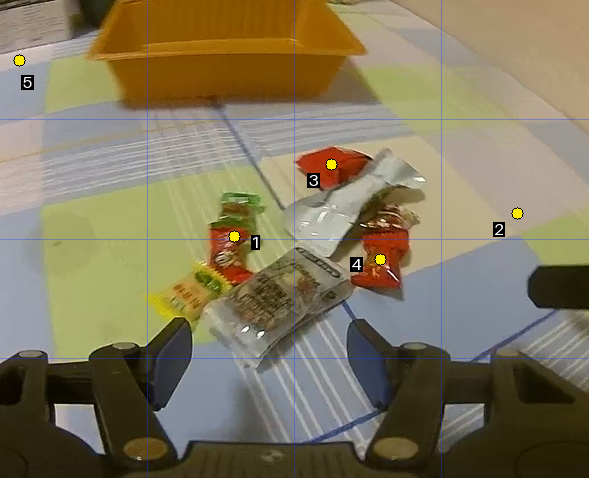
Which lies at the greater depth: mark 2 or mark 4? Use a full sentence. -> Of the pair mark 2 and mark 4, the one farther out is mark 2.
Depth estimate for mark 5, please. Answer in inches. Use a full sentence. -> The distance between the lens and mark 5 is 18.0 in.
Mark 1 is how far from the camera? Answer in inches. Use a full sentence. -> Relative to the camera, mark 1 sits at a depth of 10.8 in.
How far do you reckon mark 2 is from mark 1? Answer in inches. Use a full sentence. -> Mark 1 lies at a distance from mark 2 of about 10.0 in.
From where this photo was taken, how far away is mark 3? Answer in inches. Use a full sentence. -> Mark 3 appears at a camera distance of 13.0 in.
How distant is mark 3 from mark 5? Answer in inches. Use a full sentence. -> distance from mark 5 to mark 3 is roughly 18.0 in
